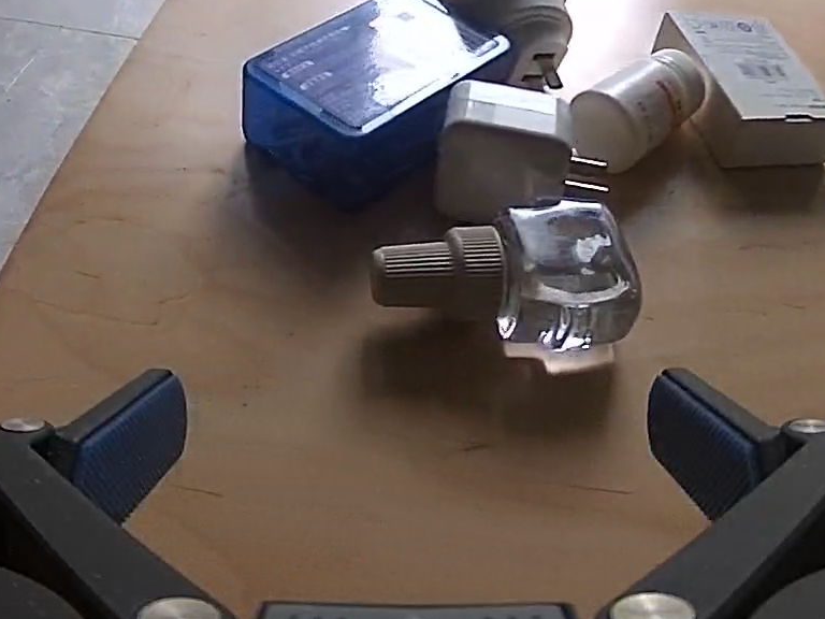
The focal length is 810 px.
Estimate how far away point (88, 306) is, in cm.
22.2
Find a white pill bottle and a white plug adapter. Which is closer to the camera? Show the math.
White pill bottle: at (642, 110), depth ~ 27.1 cm
White plug adapter: at (500, 149), depth ~ 23.9 cm
Compare the depths: 23.9 < 27.1
Answer: white plug adapter
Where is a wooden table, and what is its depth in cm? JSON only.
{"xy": [210, 321], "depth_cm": 22.5}
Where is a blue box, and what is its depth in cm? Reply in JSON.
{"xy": [364, 91], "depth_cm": 25.3}
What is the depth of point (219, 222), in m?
0.25
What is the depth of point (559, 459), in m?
0.21
